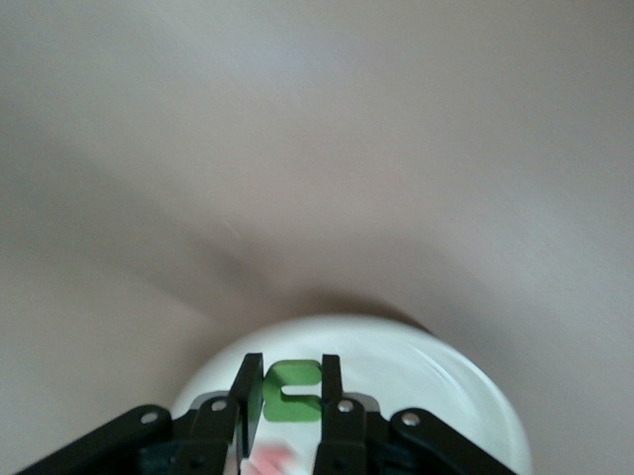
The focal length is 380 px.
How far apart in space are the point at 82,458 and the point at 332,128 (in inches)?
6.45

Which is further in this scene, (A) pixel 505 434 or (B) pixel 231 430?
(A) pixel 505 434

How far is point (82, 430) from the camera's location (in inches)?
9.20

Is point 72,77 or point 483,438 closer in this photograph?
point 72,77

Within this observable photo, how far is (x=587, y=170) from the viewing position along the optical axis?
0.201 m

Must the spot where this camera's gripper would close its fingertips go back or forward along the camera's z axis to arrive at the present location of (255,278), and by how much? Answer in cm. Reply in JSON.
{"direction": "forward", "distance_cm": 4.8}

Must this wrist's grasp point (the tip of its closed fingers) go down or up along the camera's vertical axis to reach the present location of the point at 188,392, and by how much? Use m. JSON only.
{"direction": "down", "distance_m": 0.021}

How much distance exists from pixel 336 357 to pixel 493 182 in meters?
0.125

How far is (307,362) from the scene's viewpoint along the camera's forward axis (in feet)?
0.502

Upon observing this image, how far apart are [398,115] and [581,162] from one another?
101 millimetres

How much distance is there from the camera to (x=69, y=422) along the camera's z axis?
0.232m

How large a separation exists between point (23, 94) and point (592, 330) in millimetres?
334

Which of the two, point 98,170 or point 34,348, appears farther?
point 34,348

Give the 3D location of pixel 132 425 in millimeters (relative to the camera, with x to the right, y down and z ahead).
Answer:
(-53, 52, 107)

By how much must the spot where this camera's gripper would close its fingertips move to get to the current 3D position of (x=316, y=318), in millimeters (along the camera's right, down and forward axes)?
(9, -15, 52)

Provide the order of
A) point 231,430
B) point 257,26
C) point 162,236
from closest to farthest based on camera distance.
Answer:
point 231,430 → point 257,26 → point 162,236

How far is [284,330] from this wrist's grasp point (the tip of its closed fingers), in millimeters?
40

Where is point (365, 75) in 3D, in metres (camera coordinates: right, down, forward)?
(0.023, -0.081, 0.190)

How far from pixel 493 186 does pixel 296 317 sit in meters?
0.128

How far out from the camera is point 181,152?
198mm

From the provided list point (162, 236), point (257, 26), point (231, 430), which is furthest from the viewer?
point (162, 236)

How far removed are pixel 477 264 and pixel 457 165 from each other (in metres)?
0.056

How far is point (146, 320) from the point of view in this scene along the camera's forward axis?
21.7 cm

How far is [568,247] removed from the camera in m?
0.210

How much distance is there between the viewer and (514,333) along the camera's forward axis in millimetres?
221

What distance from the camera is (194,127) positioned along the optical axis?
0.639ft

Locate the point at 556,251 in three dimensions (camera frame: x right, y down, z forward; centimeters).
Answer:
(13.1, 0.7, 21.0)
